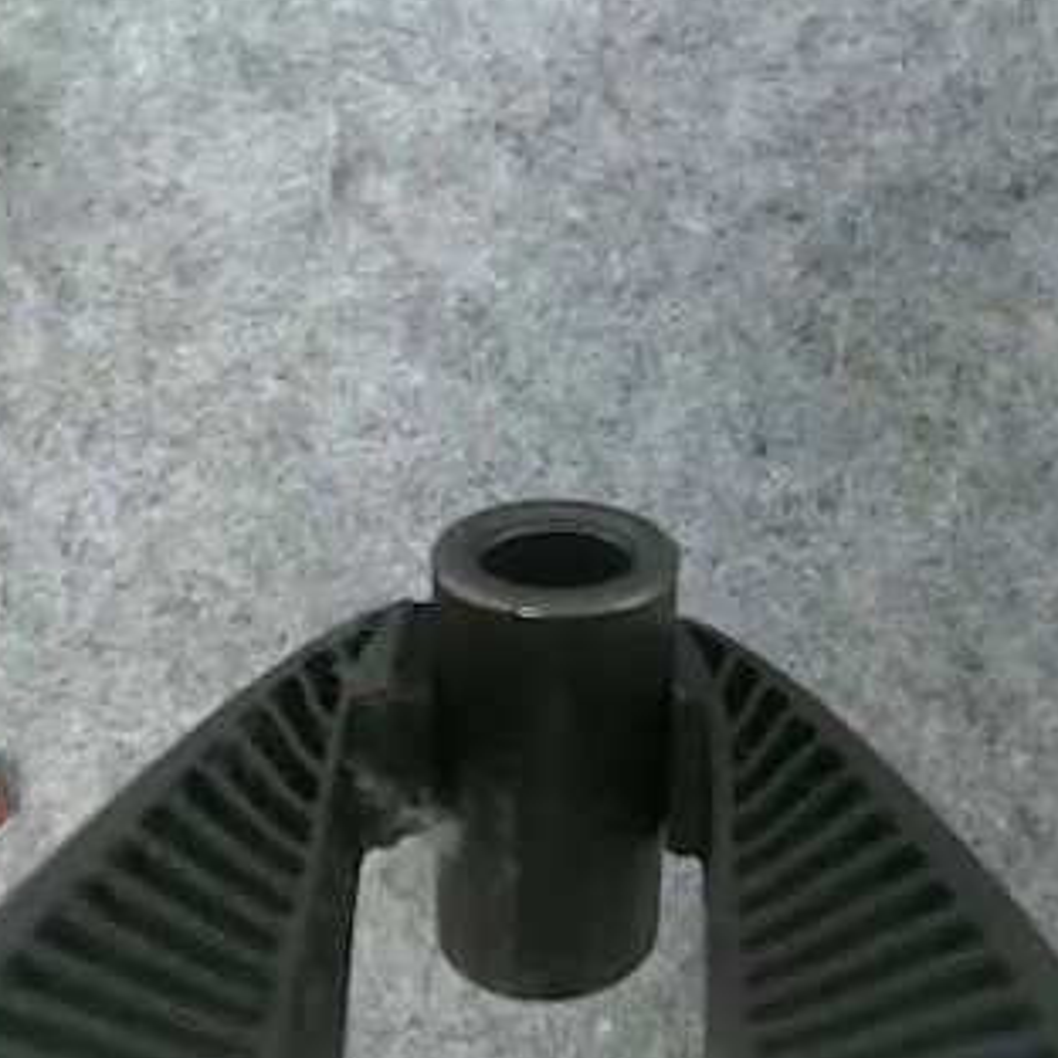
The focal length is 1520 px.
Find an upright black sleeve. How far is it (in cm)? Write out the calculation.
Position in the image: (554, 730)
Endpoints: (493, 990), (527, 503)
Apparent size = √((527 − 493)² + (990 − 503)²) = 488 px
Physical size ≈ 4.2 cm
Distance = focal length × physical size ÷ apparent size = 1520 × 4.2 ÷ 488 = 13.1 cm
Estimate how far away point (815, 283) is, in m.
0.242
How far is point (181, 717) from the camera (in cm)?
24.0
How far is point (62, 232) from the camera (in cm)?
26.0
